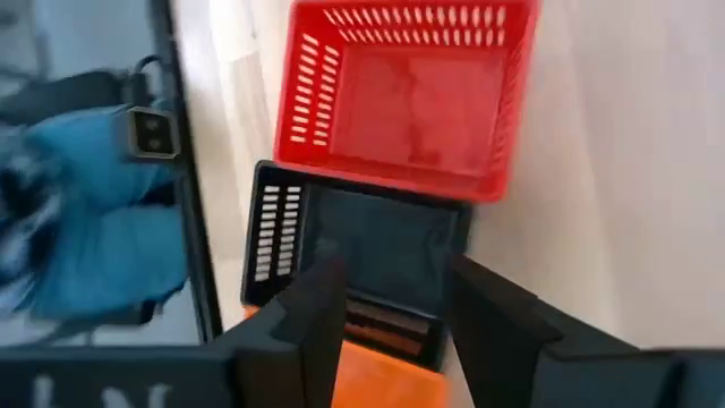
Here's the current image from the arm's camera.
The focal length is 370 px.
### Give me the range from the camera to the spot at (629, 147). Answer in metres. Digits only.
0.220

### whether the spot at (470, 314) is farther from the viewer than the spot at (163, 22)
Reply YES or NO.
NO

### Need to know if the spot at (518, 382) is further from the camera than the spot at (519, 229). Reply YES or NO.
NO

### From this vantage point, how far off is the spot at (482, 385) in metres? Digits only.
0.080

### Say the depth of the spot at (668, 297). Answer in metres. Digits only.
0.217

